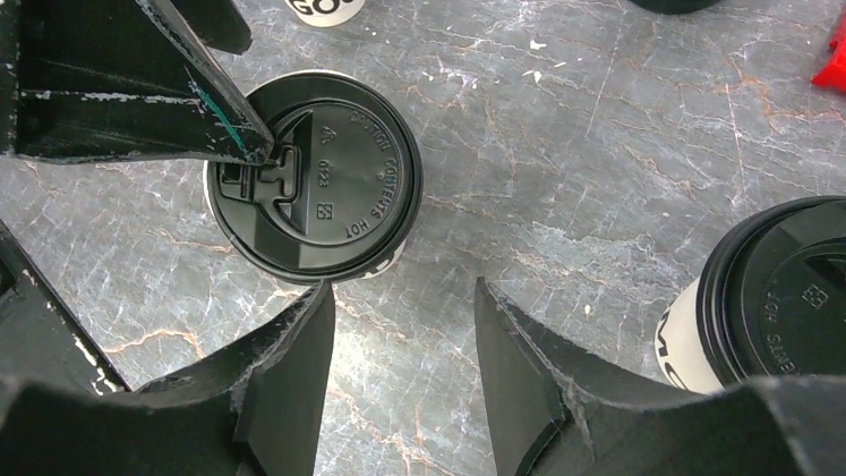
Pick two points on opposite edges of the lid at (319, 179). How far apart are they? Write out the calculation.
True size ≈ 8.5 cm
Endpoints: (266, 269), (371, 91)
Apparent size = √((371 - 266)² + (269 - 91)²) = 207 px
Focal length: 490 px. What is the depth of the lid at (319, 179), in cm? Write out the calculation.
Depth = focal length · true size / apparent size = 490 · 8.5 / 207 = 20.1 cm
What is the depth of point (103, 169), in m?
0.368
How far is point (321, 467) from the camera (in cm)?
27.8
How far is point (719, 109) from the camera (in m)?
0.302
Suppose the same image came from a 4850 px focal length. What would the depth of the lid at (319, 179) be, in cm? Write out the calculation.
Depth = focal length · true size / apparent size = 4850 · 8.5 / 207 = 199.2 cm
